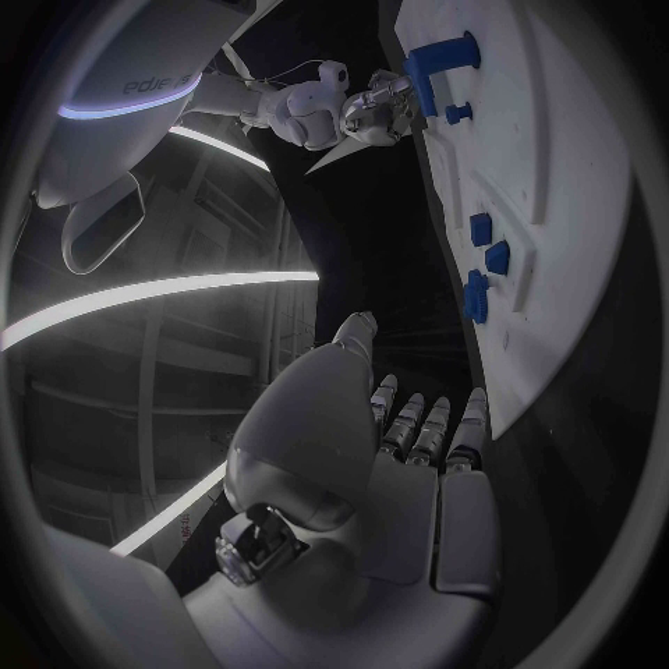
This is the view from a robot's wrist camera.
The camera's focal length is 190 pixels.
[request] So how far is the pegs at (496, 258) from point (475, 308) (metres)?
[reply] 0.10
[request] At what distance from the camera does the pegs at (496, 258) appear (metres)?
[reply] 0.09
[request] What distance is point (475, 308) from the camera at (metres)?
[reply] 0.18
[request] Calculate the distance from point (180, 452) to point (230, 365). [metres]
[reply] 1.25
[request] What is the distance between point (198, 455) and point (484, 184), measured point to point (metres)?
[reply] 3.01
